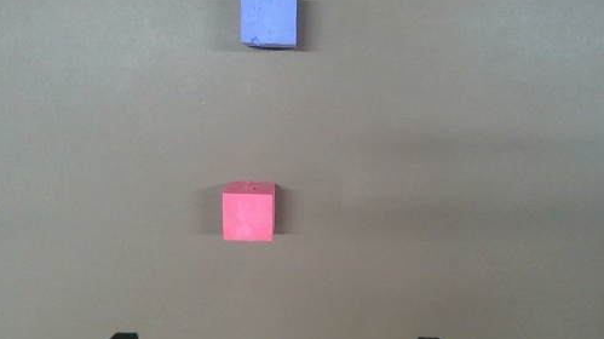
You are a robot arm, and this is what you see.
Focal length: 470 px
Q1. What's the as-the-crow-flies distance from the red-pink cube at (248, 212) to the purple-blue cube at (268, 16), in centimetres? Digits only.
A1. 22.5

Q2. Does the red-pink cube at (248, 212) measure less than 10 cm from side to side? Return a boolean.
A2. true

